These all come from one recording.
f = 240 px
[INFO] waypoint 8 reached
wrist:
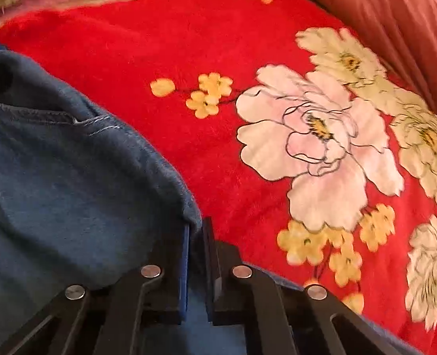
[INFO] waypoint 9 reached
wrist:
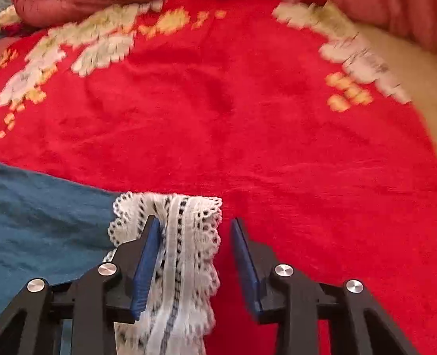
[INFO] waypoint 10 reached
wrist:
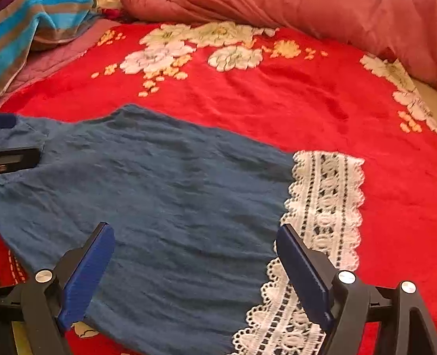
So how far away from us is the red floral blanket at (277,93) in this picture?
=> 33.6 cm
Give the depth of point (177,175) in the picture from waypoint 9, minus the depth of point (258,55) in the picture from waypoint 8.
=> -4.4 cm
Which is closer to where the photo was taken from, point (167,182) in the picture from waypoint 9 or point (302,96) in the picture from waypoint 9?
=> Point (167,182) in the picture from waypoint 9
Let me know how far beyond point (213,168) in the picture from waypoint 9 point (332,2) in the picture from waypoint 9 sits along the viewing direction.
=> 14.1 cm
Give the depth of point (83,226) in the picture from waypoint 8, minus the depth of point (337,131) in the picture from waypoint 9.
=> -5.5 cm
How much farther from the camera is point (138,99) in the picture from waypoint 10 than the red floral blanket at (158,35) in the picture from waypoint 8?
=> 14.2 cm
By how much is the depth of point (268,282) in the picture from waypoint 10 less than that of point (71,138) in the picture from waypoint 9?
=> 5.1 cm
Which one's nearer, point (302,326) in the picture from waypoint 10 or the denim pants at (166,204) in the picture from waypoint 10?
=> Point (302,326) in the picture from waypoint 10
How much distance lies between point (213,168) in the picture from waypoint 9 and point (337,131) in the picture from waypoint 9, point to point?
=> 9.5 cm
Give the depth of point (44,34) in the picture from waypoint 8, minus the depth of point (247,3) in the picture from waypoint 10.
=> -33.6 cm
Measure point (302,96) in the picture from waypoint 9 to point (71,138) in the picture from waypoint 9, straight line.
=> 21.9 cm
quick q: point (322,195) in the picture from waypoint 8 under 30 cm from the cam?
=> Yes
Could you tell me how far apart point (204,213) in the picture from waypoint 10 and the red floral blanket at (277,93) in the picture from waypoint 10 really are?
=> 23.0 cm
